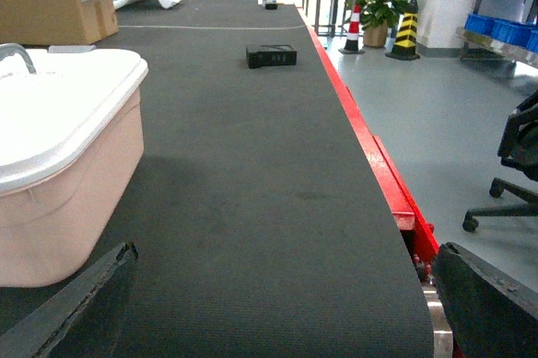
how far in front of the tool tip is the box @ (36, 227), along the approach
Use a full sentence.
The along-axis distance from the fingertips to the box @ (36, 227) works out to 16.0 centimeters.

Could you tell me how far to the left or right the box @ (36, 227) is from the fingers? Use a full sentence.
The lateral move that lines the hand up with the box @ (36, 227) is 18.8 centimeters to the left.

